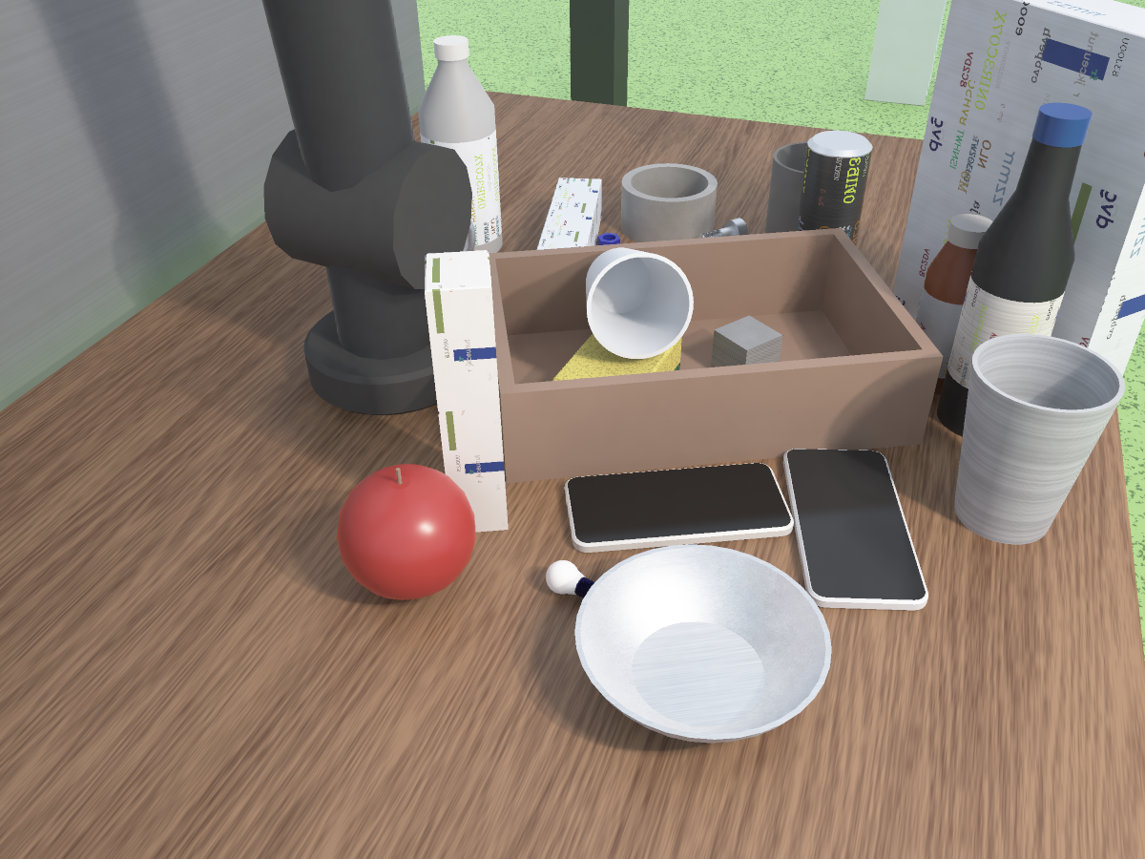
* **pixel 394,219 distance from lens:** 66.5 centimeters
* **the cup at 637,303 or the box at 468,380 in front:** the box
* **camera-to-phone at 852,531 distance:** 64.3 centimeters
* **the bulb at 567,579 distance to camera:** 60.1 centimeters
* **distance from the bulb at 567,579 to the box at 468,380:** 13.2 centimeters
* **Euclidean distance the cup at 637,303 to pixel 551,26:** 331.6 centimeters
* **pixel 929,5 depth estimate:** 288.9 centimeters
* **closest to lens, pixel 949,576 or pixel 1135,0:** pixel 949,576
